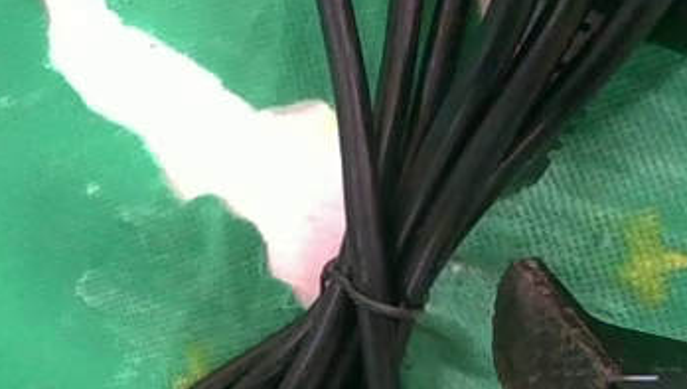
- What is the depth value of the surface at (192,263)?
[1] 34.7 cm
[2] 62.2 cm
[3] 19.4 cm
[4] 111.4 cm
- [3]
- Between the surface at (269,330) and the surface at (458,153), which is further from where the shot was taken?
[1] the surface at (458,153)
[2] the surface at (269,330)
- [2]
- Is the surface at (508,145) further away from the camera than the surface at (143,153)?
[1] Yes
[2] No
- [2]
